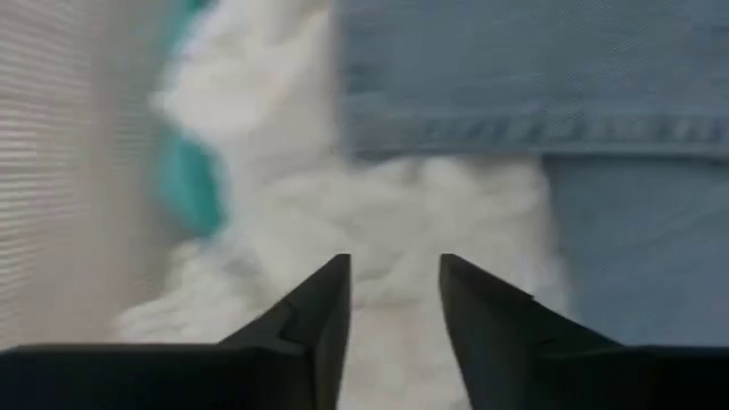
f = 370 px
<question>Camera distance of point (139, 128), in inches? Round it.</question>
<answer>Approx. 7in.</answer>
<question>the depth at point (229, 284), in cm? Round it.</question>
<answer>Approx. 18cm.</answer>
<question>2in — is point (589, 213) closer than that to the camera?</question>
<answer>No.</answer>
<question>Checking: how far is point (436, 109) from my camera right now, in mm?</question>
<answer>Approx. 132mm.</answer>
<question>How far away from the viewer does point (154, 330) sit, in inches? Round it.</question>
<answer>Approx. 8in.</answer>
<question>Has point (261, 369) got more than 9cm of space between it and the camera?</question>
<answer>No.</answer>
